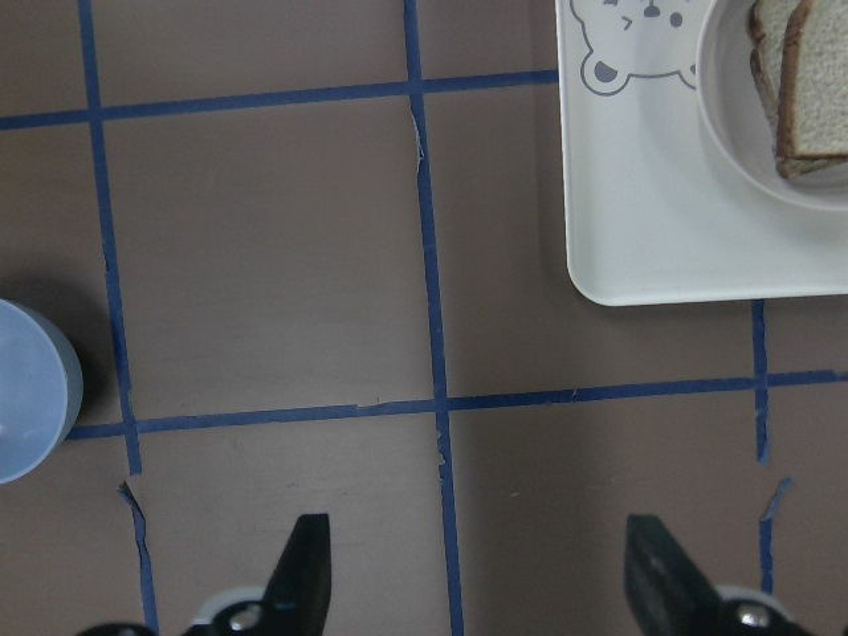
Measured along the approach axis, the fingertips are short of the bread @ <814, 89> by 28.3 centimeters.
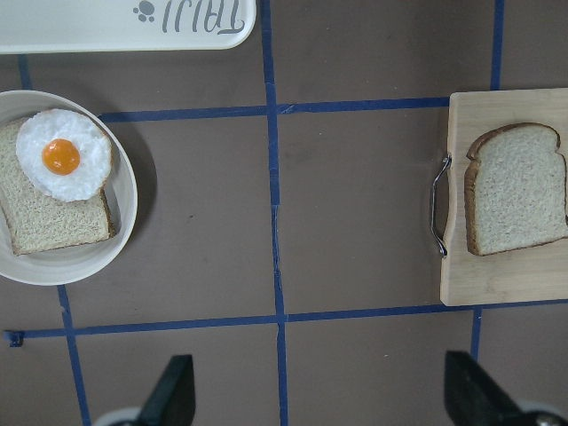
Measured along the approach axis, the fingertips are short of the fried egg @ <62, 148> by 24.9 centimeters.
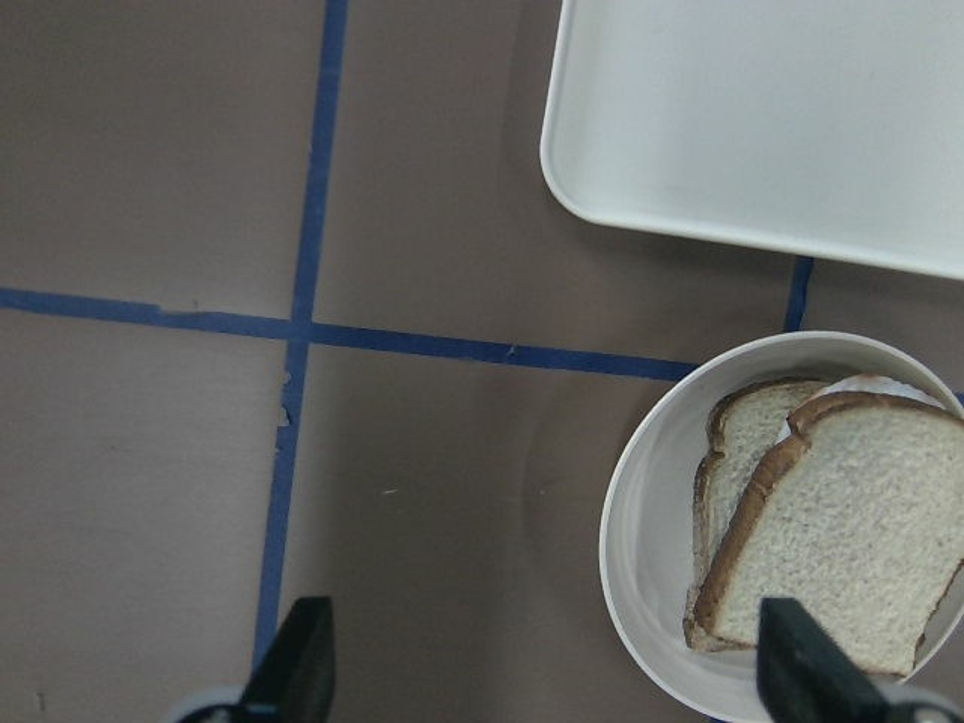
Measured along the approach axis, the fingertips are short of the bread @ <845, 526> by 16.2 centimeters.
